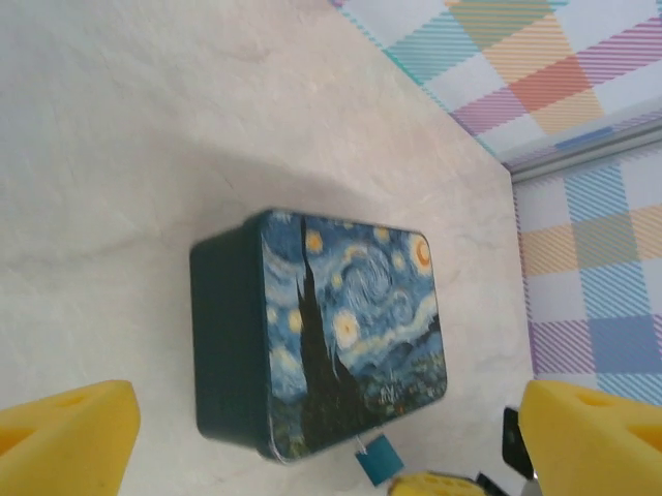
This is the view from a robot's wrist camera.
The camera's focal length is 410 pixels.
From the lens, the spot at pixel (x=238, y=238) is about nine inches away.
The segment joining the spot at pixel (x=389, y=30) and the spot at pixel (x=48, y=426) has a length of twenty-one inches.
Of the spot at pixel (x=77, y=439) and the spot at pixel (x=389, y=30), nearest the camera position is the spot at pixel (x=77, y=439).
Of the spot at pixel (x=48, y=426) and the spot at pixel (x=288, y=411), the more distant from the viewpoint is the spot at pixel (x=288, y=411).
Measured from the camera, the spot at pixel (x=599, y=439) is three inches away.
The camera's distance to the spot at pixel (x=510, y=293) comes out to twenty-six inches.
